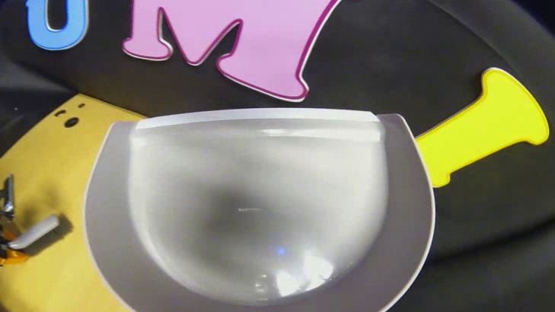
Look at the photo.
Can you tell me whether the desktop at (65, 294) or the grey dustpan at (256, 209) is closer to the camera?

The grey dustpan is in front.

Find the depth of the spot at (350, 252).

Somewhere near 138 millimetres.

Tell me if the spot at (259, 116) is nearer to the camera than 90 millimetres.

no

